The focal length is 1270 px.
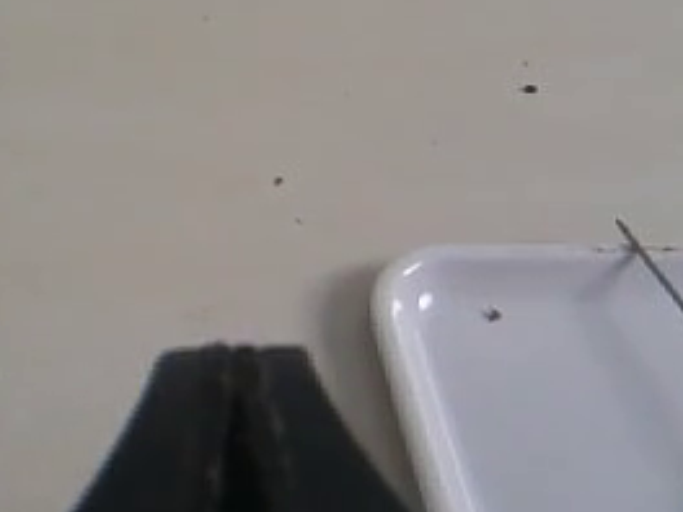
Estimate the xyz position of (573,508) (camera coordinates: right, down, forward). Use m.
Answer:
(0.064, 0.069, 0.379)

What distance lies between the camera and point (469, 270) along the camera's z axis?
0.430m

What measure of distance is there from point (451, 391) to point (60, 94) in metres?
0.181

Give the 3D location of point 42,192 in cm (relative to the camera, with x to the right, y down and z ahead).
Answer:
(-10.1, -2.1, 42.4)

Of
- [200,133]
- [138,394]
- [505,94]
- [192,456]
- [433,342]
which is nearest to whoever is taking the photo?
[192,456]

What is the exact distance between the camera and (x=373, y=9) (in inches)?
21.40

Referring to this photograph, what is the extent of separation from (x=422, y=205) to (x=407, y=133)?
0.039 meters

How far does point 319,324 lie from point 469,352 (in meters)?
0.048

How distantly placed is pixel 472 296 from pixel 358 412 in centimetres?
6.5

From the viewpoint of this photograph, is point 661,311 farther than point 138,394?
Yes

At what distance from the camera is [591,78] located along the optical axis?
536 mm

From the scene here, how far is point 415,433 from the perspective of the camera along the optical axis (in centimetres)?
37.9

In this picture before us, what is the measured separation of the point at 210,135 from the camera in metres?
0.462

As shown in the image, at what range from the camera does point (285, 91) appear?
19.28 inches

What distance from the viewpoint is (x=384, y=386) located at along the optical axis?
0.396m

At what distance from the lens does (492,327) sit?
1.383 feet

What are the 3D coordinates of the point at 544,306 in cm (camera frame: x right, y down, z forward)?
(6.6, 1.6, 43.3)

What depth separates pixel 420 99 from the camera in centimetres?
50.4

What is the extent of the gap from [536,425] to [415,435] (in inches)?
1.62

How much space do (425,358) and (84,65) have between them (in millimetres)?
176

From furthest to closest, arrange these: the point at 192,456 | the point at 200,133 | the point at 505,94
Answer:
the point at 505,94 → the point at 200,133 → the point at 192,456

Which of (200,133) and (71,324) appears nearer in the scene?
(71,324)

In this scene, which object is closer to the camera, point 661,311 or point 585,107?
point 661,311
